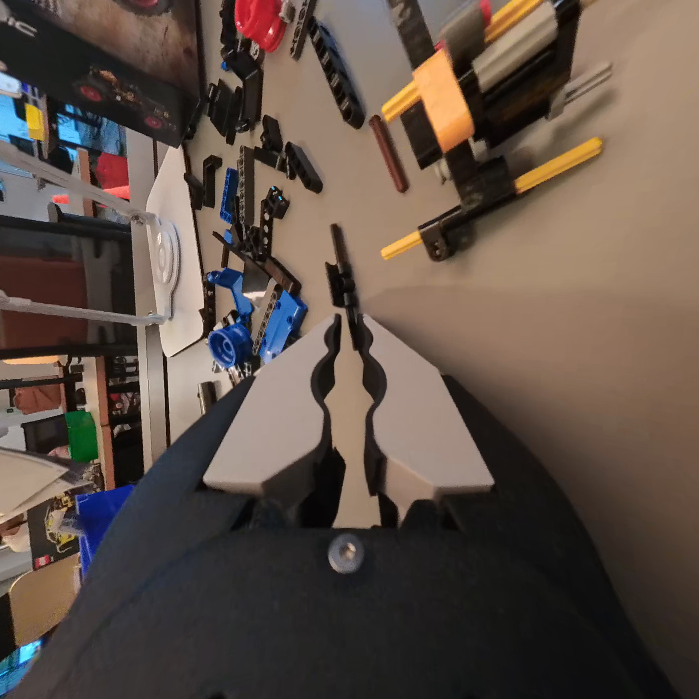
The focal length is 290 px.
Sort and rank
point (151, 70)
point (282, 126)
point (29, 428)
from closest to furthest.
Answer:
point (282, 126)
point (151, 70)
point (29, 428)

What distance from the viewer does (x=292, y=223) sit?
0.632ft

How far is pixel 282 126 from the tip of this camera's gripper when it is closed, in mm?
144

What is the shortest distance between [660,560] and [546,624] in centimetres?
7.6

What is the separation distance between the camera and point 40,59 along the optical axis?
0.704ft

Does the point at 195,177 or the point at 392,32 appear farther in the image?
the point at 195,177

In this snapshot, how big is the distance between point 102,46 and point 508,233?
316mm

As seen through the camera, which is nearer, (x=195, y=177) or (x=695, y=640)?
(x=695, y=640)

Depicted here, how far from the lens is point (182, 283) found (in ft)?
1.102

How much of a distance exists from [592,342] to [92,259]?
1478 millimetres

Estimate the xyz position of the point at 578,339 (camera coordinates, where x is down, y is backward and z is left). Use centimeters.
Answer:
(-0.3, -9.4, -7.3)

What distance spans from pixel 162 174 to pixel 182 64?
0.139m

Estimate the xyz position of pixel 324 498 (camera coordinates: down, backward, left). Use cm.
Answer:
(8.9, -17.5, 1.5)

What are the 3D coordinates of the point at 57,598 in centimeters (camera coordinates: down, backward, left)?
(119.0, -140.3, 139.7)

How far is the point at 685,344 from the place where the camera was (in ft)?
0.255

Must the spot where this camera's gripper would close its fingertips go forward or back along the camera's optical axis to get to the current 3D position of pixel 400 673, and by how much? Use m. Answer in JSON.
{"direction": "back", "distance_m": 0.114}

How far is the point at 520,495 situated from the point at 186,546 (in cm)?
6.6

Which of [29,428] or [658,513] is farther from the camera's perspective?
[29,428]

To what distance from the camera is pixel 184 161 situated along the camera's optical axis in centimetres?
30.7

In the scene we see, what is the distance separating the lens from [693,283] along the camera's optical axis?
0.076 m

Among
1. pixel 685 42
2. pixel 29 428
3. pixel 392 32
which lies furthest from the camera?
pixel 29 428

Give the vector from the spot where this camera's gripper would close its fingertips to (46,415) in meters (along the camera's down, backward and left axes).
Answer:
(0.867, -3.627, 3.905)

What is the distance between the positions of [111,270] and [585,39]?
4.816 feet

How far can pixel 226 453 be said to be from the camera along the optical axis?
0.070 m

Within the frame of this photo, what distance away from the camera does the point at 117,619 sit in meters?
0.042

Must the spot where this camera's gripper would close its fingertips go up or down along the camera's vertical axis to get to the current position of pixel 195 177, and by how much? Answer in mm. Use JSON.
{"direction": "up", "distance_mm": 160}

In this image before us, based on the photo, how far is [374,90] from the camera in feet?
0.465
